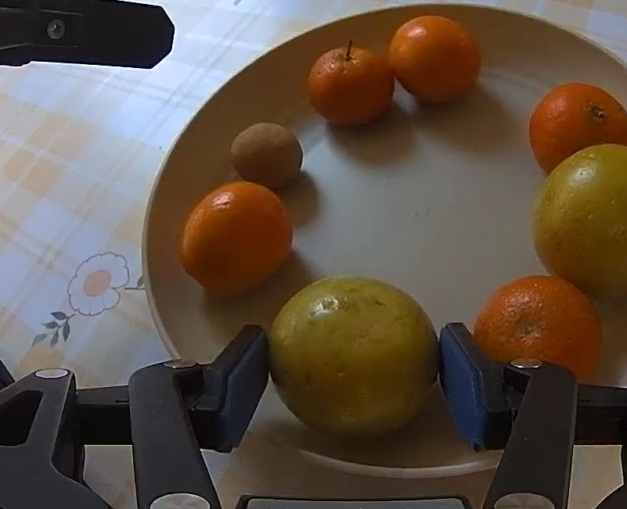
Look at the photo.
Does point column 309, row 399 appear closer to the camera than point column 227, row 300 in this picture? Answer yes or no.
yes
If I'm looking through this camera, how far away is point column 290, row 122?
9.7 inches
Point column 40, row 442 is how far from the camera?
2.7 inches
